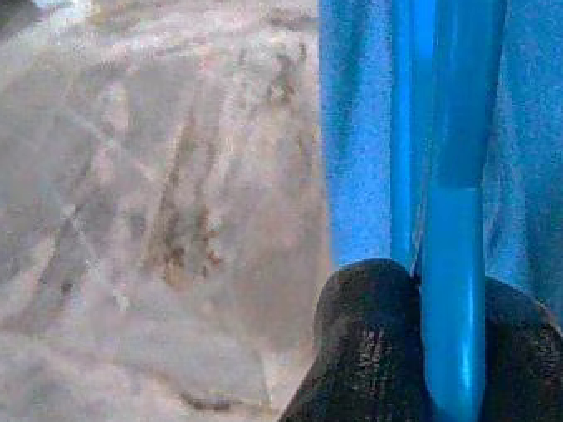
is the camera less than 300 cm away from the spot at pixel (271, 176)
Yes or no?
Answer:
yes
How do the spot at pixel (530, 369) and the spot at pixel (248, 318) compare, which is closer to the camera?
Answer:
the spot at pixel (530, 369)
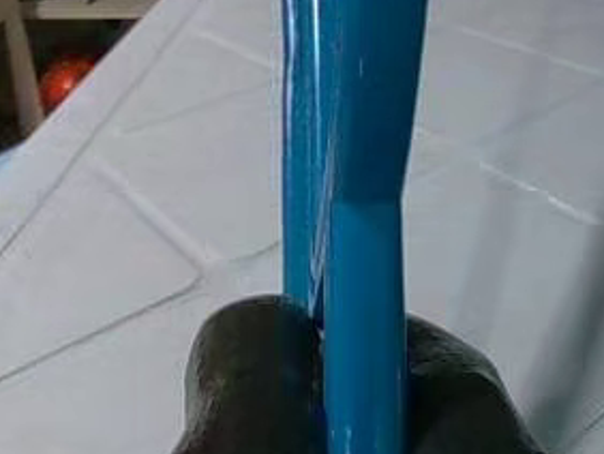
is the camera less than 16 cm away from the spot at pixel (491, 429)
Yes or no?
Answer:
yes
How do the spot at pixel (418, 347) and the spot at pixel (551, 416) compare, which is closer to the camera?
Answer:
the spot at pixel (418, 347)
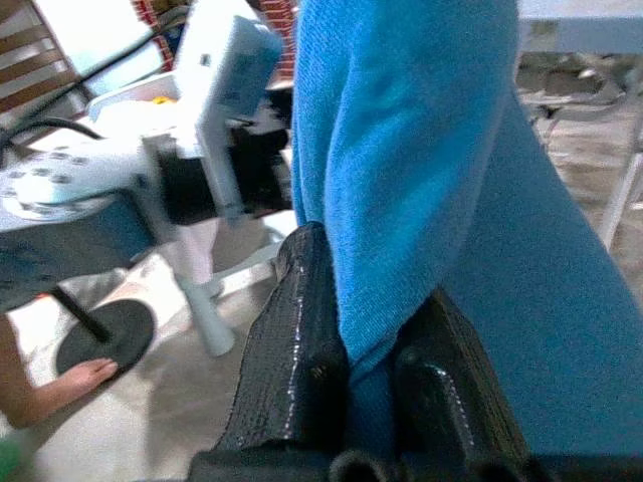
is the camera less than 3 cm away from the spot at pixel (453, 86)
Yes or no?
Answer:
no
How do the spot at pixel (420, 104) and the spot at pixel (20, 210) compare, which is closer to the camera?
Answer:
the spot at pixel (420, 104)
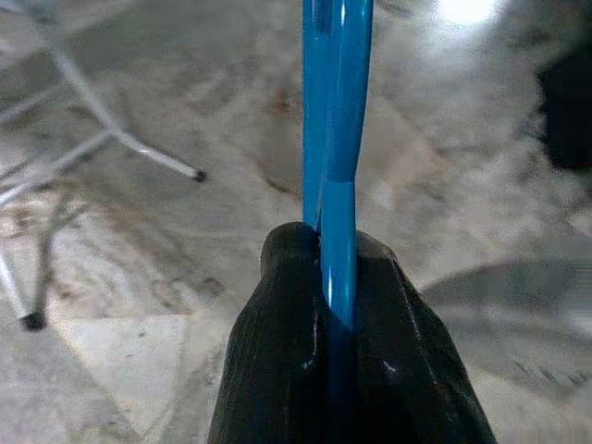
is the camera less than 60 cm away from the spot at pixel (431, 224)
Yes or no?
Answer:
no
How do the spot at pixel (344, 186) and the spot at pixel (491, 382) compare, which is closer to the camera?
Answer:
the spot at pixel (344, 186)
